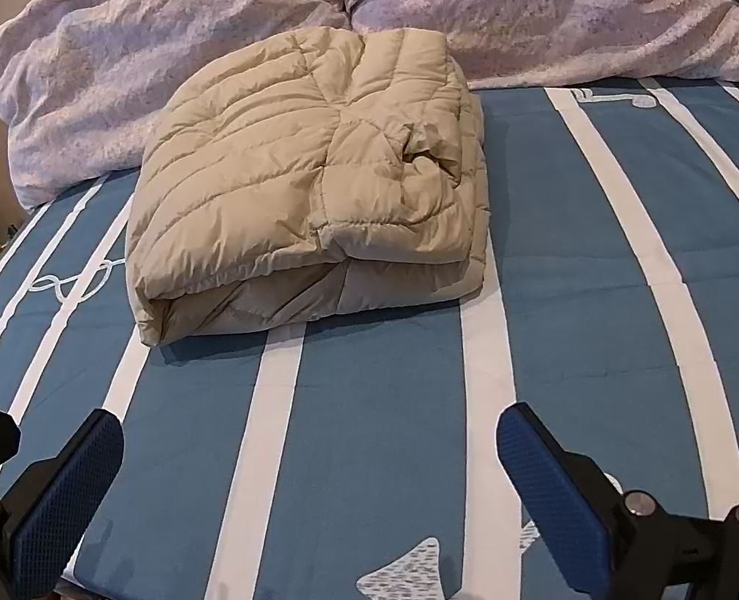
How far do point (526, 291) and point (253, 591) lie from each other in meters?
0.23

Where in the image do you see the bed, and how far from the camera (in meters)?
[567,318], 0.245 meters

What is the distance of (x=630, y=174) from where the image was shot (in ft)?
1.03

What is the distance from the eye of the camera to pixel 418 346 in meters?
0.26

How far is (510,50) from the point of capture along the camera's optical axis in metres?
0.44

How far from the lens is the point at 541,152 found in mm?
360

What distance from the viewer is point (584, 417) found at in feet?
0.66

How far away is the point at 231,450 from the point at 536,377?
0.571 feet

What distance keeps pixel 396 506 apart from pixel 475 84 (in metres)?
0.46

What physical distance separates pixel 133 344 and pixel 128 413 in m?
0.07

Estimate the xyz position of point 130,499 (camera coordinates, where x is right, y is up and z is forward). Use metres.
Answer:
(-0.141, -0.125, 0.227)

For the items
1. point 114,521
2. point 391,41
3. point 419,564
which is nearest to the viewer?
point 419,564

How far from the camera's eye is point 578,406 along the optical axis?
0.21 metres

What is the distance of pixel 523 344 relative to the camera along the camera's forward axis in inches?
9.47

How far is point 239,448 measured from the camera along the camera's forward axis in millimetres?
242

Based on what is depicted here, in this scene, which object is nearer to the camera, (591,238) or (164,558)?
(164,558)

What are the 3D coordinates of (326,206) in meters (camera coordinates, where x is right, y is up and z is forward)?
(-0.025, 0.054, 0.255)

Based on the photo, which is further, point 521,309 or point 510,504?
point 521,309
